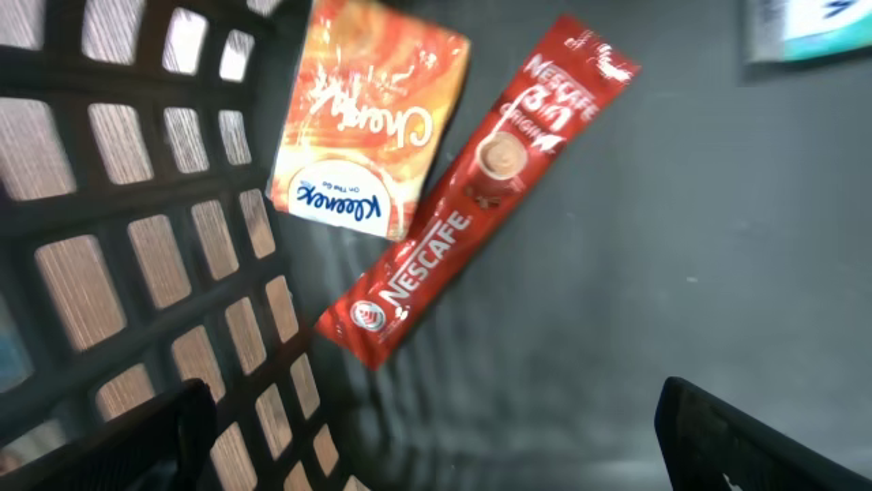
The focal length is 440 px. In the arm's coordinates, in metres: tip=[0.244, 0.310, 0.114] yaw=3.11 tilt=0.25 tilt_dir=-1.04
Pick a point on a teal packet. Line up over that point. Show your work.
Teal packet: pixel (800, 29)
Spot straight below the gripper: (465, 273)
Offset right in the picture ~ 0.097 m
Offset up in the picture ~ 0.087 m
Picture right, in the arm's axes = (cos(yaw), sin(yaw)) = (cos(3.11), sin(3.11)) = (-1.000, 0.032)
Picture up, in the arm's axes = (-sin(yaw), cos(yaw)) = (-0.032, -1.000)
Move = offset right * picture right + offset up * picture up = 0.097 * (-1.000, 0.032) + 0.087 * (-0.032, -1.000) = (-0.100, -0.084) m
Target = tip + move = (0.244, 0.310) + (-0.100, -0.084) = (0.144, 0.226) m
Length of the move = sqrt((-0.100)**2 + (-0.084)**2) = 0.131 m
Lined up before the move (within 0.02 m)? 0.131 >= 0.02, so no
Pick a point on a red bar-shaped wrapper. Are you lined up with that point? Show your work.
Red bar-shaped wrapper: pixel (574, 75)
Spot straight below the gripper: (465, 273)
Offset right in the picture ~ 0.037 m
Offset up in the picture ~ 0.077 m
Picture right, in the arm's axes = (cos(yaw), sin(yaw)) = (cos(3.11), sin(3.11)) = (-1.000, 0.032)
Picture up, in the arm's axes = (-sin(yaw), cos(yaw)) = (-0.032, -1.000)
Move = offset right * picture right + offset up * picture up = 0.037 * (-1.000, 0.032) + 0.077 * (-0.032, -1.000) = (-0.039, -0.076) m
Target = tip + move = (0.244, 0.310) + (-0.039, -0.076) = (0.205, 0.234) m
Length of the move = sqrt((-0.039)**2 + (-0.076)**2) = 0.085 m
Lined up (within 0.02 m)? 0.085 >= 0.02, so no
